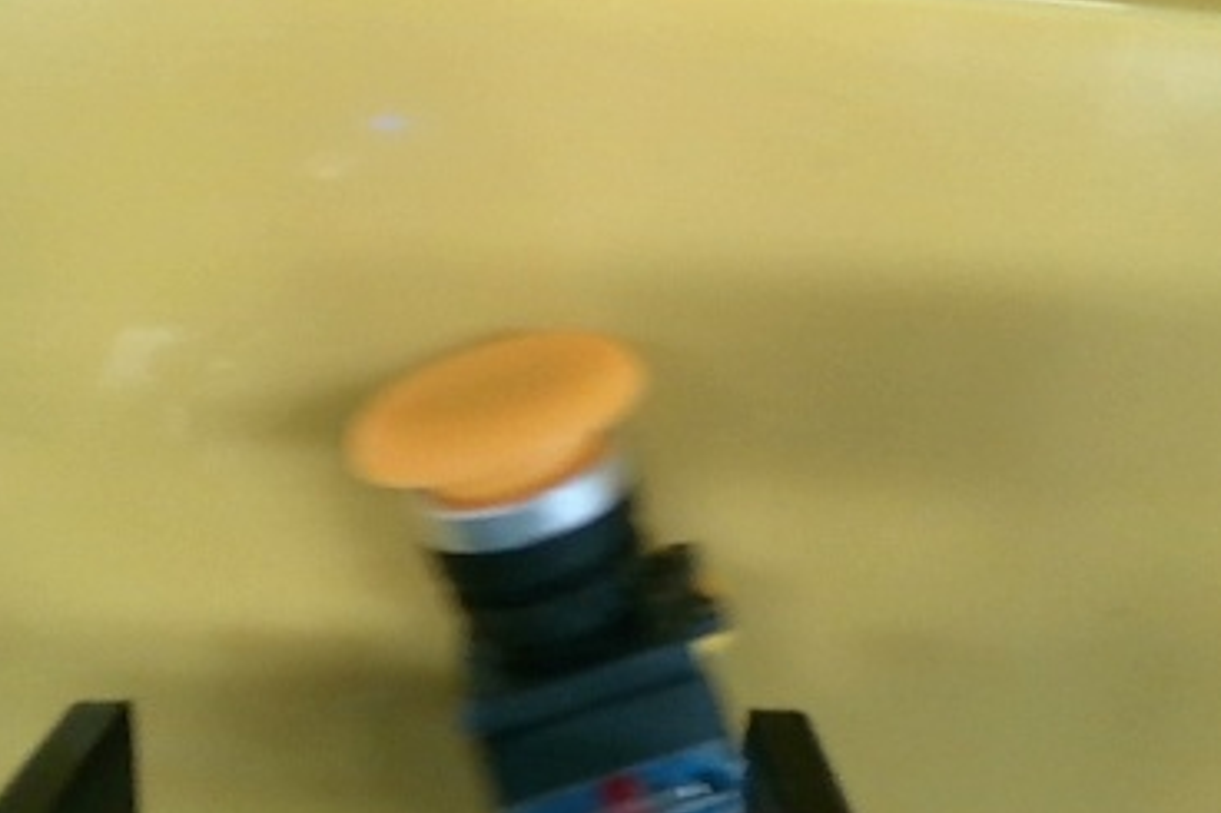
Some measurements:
**What's the minimum gripper opening that fits around the yellow-orange cap?
[A] 40mm [B] 25mm**
A

**distance from the yellow-orange cap located at (x=509, y=413) to the yellow tray located at (x=31, y=71)?
[A] 53mm [B] 80mm**
B

**What distance separates the yellow-orange cap from the camera?
[A] 796mm [B] 280mm [C] 472mm [D] 166mm**
D

